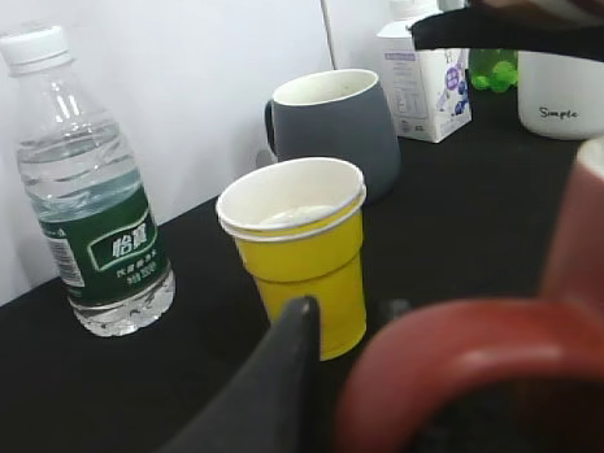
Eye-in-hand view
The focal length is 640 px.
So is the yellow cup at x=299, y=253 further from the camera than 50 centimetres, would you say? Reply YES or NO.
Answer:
NO
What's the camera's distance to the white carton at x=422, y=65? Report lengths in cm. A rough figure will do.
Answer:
51
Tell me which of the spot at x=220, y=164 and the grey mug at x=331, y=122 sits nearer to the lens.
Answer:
grey mug at x=331, y=122
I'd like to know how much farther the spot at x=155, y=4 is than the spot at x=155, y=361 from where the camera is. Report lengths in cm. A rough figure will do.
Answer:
11
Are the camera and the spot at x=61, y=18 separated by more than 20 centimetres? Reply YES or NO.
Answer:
YES
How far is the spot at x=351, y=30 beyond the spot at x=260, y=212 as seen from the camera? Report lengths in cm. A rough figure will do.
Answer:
26
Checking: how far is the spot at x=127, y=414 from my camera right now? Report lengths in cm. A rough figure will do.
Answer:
32
